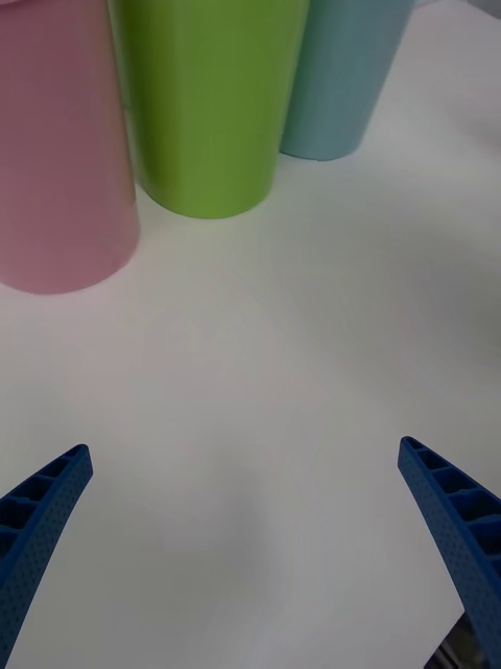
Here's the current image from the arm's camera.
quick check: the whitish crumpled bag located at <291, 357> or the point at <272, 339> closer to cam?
Whitish crumpled bag not visible.
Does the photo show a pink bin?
Yes.
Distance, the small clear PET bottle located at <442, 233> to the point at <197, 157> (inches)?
Not found.
